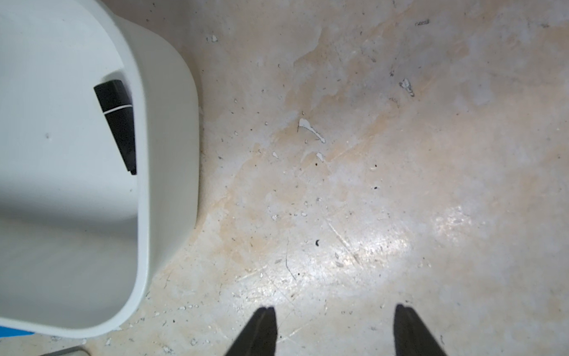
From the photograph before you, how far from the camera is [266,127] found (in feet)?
0.608

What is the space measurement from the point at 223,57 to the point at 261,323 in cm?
15.0

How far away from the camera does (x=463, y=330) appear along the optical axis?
0.603ft

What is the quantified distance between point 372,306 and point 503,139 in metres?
0.134

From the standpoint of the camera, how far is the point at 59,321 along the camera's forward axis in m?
0.172

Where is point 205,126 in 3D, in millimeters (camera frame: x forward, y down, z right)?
(195, -33, -51)

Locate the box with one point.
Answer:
(167,134)

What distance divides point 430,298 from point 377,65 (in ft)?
0.488

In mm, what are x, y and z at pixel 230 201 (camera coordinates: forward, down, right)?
(203, 15, -36)

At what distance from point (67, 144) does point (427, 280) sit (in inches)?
10.43

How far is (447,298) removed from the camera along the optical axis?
182 mm

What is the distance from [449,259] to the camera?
0.175 metres

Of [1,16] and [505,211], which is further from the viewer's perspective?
[1,16]

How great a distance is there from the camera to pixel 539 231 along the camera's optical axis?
158 mm

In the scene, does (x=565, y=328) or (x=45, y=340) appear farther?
(x=45, y=340)

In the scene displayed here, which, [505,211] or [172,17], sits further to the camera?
[172,17]

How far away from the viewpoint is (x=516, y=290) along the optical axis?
0.169m

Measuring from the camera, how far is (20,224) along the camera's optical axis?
0.807ft
